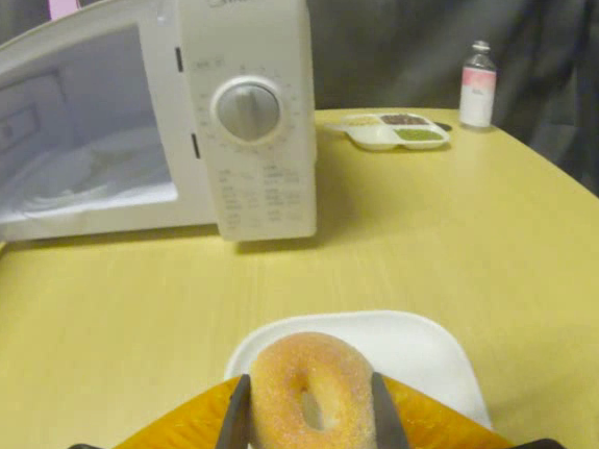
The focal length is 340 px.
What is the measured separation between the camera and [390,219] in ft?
1.03

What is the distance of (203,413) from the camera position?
0.335ft

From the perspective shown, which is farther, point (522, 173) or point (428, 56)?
point (428, 56)

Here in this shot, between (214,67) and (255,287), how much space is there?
0.18 metres

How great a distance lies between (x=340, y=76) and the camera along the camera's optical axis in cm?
60.0

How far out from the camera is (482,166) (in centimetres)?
40.7

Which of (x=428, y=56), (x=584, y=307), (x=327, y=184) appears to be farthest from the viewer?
(x=428, y=56)

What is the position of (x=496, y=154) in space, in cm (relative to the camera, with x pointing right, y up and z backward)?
(29.9, 12.6, -43.9)

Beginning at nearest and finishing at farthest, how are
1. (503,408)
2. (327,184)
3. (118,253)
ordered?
1. (503,408)
2. (118,253)
3. (327,184)

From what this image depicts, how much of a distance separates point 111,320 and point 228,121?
0.19 metres

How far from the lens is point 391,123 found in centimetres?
50.3

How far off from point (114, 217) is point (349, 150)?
32.2cm

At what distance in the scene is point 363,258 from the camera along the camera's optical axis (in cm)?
26.9

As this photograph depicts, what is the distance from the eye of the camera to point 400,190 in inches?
14.18

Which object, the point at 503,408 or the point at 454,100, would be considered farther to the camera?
the point at 454,100

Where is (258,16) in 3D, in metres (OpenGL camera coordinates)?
(-0.025, 0.141, -0.162)

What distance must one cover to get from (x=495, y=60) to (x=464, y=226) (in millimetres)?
550

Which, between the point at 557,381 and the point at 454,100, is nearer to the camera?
the point at 557,381

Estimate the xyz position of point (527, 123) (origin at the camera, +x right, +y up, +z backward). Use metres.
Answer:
(0.556, 0.293, -0.649)

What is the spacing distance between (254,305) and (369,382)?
0.12 m

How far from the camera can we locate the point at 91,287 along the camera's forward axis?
261 mm

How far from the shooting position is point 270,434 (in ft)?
0.35

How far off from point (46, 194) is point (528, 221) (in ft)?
1.74
